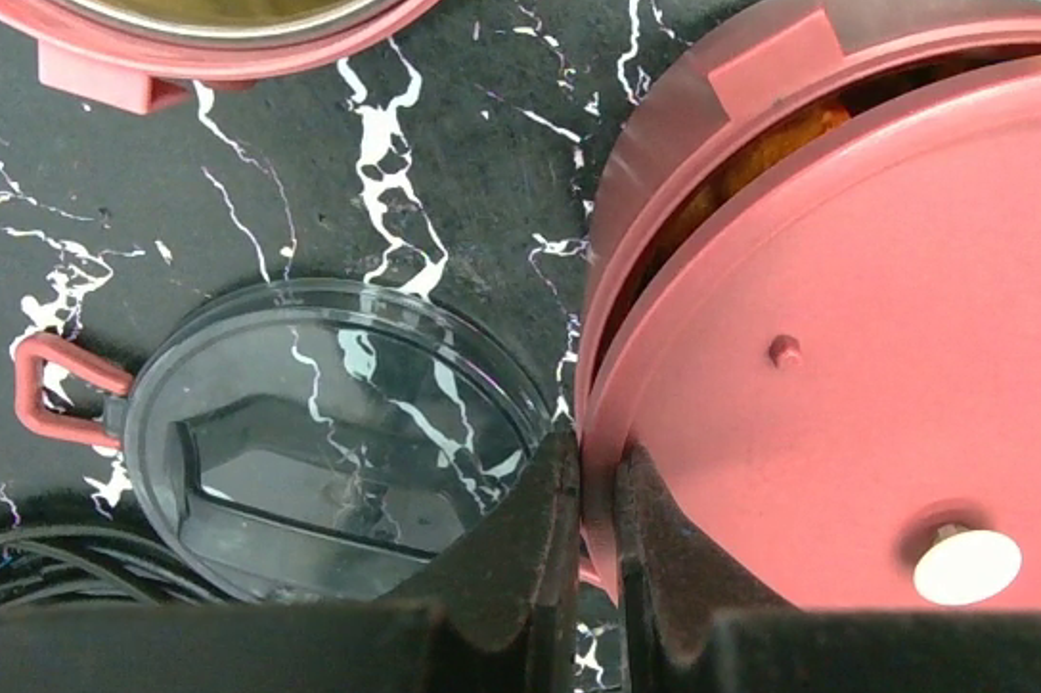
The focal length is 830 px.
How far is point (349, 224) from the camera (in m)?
0.244
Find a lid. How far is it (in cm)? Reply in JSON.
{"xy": [335, 416], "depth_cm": 27.9}
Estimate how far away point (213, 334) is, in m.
0.247
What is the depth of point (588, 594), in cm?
32.4
